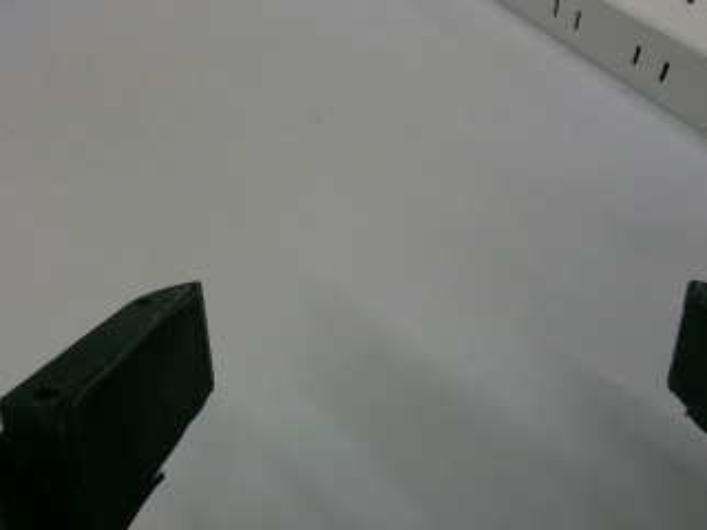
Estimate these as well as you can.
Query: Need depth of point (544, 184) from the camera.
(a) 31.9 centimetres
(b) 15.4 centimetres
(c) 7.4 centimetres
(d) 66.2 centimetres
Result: (b)
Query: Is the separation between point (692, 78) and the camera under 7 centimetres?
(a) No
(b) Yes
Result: (a)
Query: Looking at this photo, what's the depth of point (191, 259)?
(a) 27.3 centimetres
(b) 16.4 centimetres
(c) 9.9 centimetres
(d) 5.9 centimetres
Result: (b)
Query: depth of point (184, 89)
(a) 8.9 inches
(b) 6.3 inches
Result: (a)
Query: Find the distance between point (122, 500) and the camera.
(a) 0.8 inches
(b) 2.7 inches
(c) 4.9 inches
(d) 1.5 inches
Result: (b)
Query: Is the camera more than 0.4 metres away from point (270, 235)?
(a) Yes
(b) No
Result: (b)
